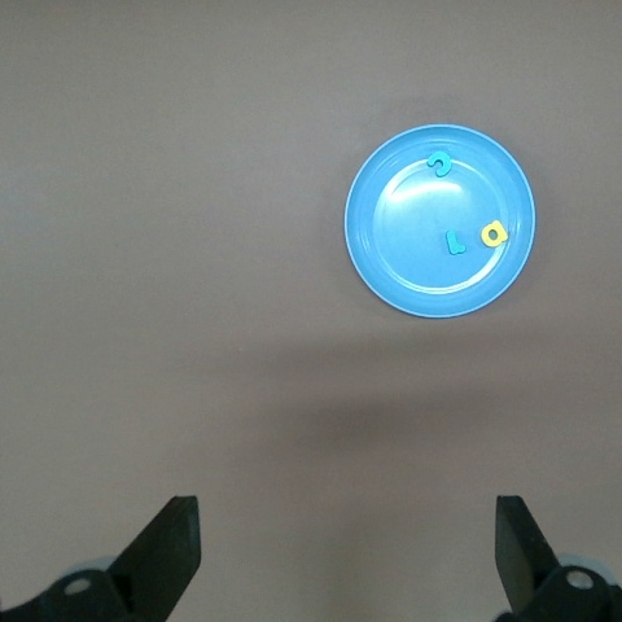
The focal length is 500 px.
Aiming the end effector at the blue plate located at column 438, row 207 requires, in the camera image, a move up.
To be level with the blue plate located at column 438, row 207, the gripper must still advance 38.5 cm.
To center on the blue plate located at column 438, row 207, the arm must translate right.
